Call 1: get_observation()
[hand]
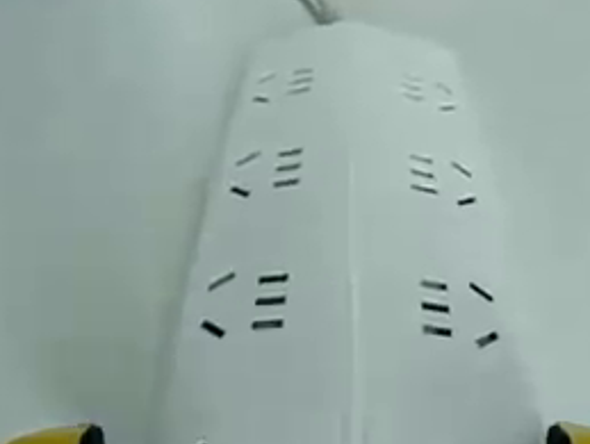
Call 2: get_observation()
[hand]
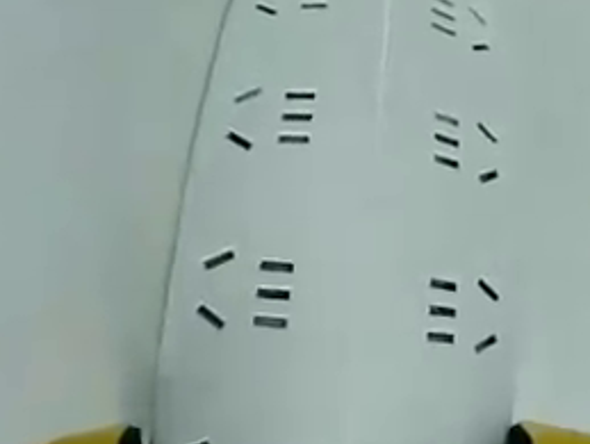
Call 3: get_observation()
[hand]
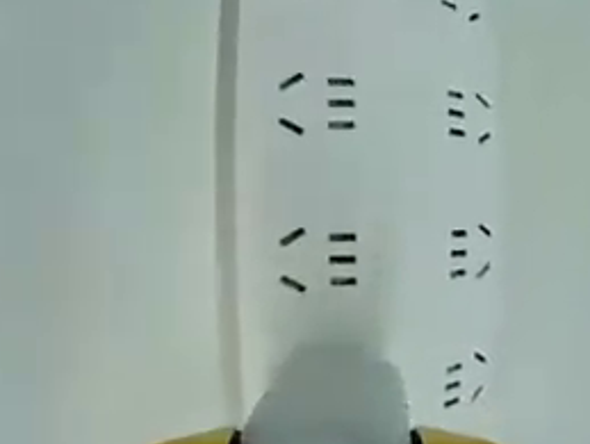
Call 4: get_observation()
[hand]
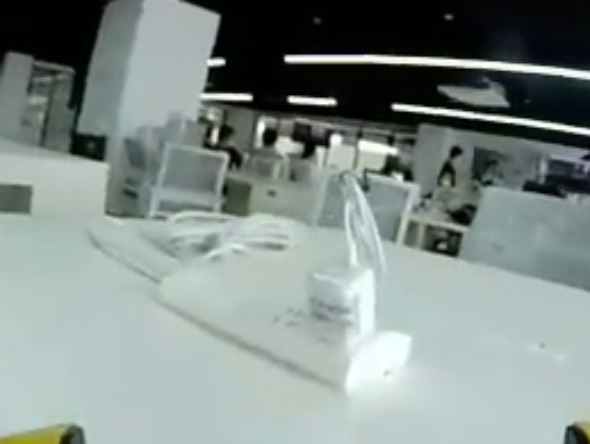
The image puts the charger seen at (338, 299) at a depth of 30.2 centimeters.
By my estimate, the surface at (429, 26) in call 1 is 25.9 centimeters from the camera.
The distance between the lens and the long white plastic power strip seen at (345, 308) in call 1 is 11.8 centimeters.
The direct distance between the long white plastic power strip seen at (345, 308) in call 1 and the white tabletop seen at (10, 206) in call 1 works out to 15.4 centimeters.
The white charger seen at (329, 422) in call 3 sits 9.9 centimeters from the camera.
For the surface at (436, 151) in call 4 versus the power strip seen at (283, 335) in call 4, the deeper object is the surface at (436, 151) in call 4.
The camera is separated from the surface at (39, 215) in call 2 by 14.5 centimeters.
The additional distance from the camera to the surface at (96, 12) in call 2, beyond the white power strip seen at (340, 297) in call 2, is 6.0 centimeters.
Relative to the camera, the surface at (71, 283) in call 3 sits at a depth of 14.6 centimeters.
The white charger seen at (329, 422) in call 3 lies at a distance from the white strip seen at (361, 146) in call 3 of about 7.9 centimeters.
